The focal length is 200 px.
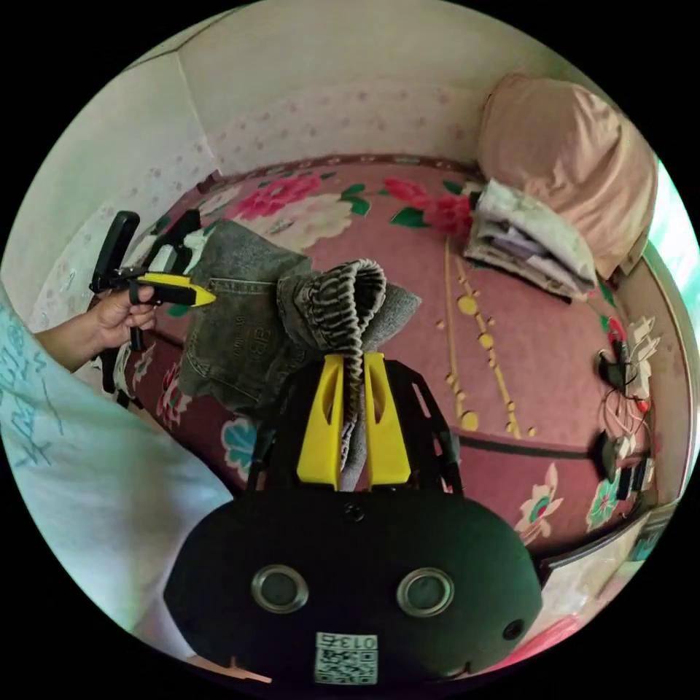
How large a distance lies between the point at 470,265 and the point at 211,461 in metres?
0.825

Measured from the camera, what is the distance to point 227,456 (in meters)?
0.354

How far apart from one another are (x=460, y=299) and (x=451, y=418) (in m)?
0.286

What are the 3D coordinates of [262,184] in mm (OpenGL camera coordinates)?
(-598, 1148, -1021)

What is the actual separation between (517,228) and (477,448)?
508 millimetres

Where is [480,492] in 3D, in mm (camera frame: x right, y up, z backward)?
(234, -248, -278)

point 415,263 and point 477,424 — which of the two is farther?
point 415,263

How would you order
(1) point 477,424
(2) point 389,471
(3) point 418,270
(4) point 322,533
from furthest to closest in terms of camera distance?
(3) point 418,270
(1) point 477,424
(2) point 389,471
(4) point 322,533

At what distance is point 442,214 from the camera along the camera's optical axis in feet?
2.060

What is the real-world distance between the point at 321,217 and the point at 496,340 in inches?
28.30

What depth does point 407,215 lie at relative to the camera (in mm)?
632

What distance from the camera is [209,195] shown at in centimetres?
122.3

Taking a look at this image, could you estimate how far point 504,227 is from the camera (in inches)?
14.62

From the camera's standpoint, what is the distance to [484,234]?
0.420 m

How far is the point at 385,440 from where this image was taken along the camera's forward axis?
70mm

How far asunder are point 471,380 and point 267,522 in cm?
41.5

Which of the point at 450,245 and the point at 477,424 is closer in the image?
the point at 477,424

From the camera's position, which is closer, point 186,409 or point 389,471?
point 389,471

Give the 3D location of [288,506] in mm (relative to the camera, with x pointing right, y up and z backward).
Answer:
(-17, -41, -45)

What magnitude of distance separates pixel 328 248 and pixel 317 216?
0.807 feet

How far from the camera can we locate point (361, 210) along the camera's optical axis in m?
0.673

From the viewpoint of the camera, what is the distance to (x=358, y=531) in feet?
0.131

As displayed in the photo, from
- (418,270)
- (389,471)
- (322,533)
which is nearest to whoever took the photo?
(322,533)
